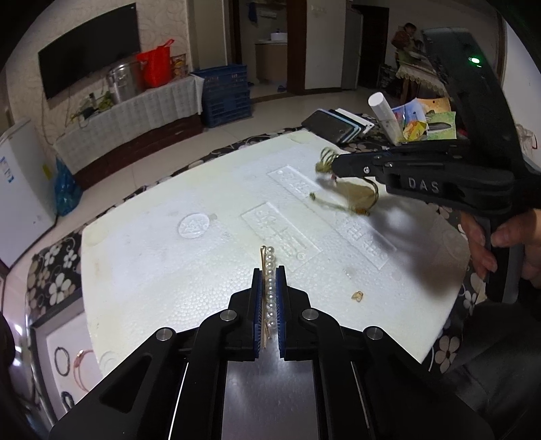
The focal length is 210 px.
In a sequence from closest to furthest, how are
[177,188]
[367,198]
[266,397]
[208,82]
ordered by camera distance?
1. [266,397]
2. [367,198]
3. [177,188]
4. [208,82]

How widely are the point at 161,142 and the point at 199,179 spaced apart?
1.465 metres

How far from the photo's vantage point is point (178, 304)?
12.2cm

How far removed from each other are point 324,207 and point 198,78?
1.503 meters

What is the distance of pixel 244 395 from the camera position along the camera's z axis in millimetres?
86

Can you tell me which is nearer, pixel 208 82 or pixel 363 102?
pixel 208 82

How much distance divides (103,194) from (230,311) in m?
1.490

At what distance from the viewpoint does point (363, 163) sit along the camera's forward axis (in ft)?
0.464

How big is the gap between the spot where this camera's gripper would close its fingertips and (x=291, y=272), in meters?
0.016

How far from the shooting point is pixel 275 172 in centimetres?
21.5

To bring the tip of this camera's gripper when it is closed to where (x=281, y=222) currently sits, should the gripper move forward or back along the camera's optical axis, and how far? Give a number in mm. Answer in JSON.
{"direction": "forward", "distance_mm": 38}

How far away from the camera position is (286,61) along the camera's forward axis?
83.99 inches

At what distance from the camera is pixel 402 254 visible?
14.5 centimetres

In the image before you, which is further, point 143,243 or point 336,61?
point 336,61

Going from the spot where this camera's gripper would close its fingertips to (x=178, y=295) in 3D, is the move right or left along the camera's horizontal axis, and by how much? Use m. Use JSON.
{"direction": "left", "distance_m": 0.063}

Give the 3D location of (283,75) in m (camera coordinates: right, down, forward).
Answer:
(0.176, -2.035, 2.323)

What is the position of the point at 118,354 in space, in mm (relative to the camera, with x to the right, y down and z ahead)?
(-105, 90, 93)

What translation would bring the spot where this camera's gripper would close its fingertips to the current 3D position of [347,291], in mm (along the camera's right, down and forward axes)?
(52, 10, -3)

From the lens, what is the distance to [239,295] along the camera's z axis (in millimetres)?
92

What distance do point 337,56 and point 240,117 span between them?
187.5 centimetres

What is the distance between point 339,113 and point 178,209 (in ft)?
1.696

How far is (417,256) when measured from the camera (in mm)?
142

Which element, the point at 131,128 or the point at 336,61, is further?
the point at 336,61

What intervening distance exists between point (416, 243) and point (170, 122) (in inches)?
63.57

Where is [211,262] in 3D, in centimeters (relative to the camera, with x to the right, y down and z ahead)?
(-4.3, 2.8, 14.4)

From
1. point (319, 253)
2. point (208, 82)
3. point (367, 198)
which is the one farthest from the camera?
point (208, 82)

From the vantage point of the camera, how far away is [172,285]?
131mm
